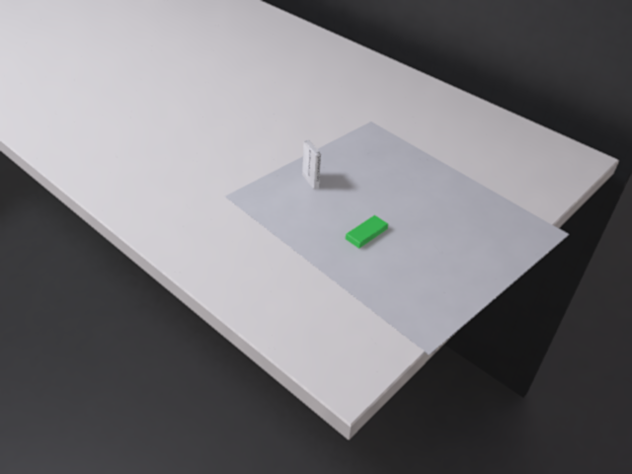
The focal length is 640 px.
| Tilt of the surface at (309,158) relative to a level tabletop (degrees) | 90 |
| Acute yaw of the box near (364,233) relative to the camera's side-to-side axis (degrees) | 45 |
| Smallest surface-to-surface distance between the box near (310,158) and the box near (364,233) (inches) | 4.0 |
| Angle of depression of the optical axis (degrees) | 42 |
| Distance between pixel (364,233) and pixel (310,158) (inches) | 5.7 |
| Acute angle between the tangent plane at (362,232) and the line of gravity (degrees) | 89 |
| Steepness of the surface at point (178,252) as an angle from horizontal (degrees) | 0 |
